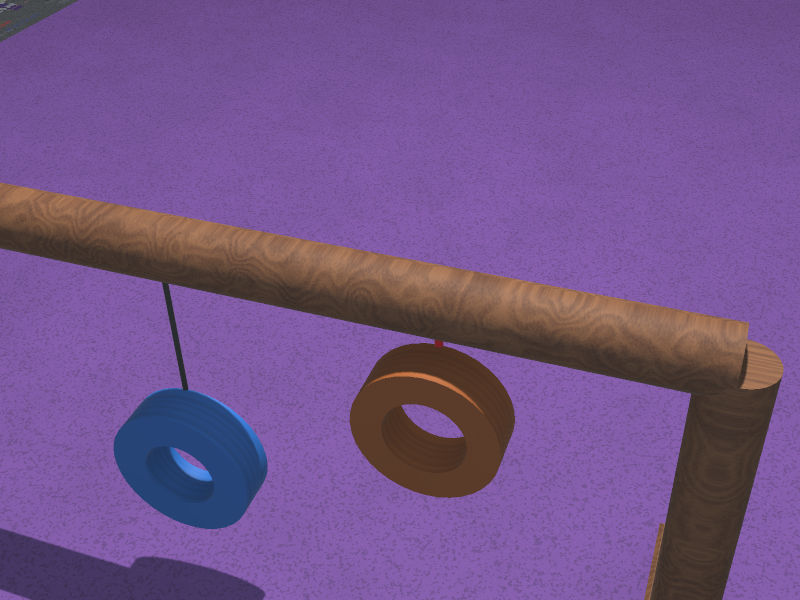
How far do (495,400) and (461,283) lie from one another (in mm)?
45

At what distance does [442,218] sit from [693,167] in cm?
20.7

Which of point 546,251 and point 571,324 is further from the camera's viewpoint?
point 546,251

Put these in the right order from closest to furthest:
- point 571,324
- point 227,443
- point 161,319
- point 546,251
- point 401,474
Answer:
point 571,324 < point 401,474 < point 227,443 < point 161,319 < point 546,251

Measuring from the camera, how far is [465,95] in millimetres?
884

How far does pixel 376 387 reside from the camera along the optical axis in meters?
0.348

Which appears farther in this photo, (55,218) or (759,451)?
(55,218)

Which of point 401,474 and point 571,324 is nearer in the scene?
point 571,324

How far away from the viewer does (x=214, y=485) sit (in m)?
0.414

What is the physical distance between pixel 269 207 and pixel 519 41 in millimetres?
373

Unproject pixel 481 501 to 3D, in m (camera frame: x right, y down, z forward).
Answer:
(0.041, 0.101, 0.502)

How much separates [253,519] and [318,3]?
2.369 ft

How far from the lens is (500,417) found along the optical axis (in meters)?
0.346

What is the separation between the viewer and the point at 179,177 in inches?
30.52

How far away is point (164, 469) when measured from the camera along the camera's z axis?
43.3cm

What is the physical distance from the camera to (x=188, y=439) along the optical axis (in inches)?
15.83

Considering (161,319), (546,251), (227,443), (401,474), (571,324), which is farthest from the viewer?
(546,251)

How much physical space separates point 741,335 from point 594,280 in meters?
0.351

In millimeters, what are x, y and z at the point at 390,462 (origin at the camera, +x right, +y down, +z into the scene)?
(-3, 59, 368)

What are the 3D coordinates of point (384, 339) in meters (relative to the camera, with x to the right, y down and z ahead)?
(-0.009, 0.024, 0.608)

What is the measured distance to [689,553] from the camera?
0.350m

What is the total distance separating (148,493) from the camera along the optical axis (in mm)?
433
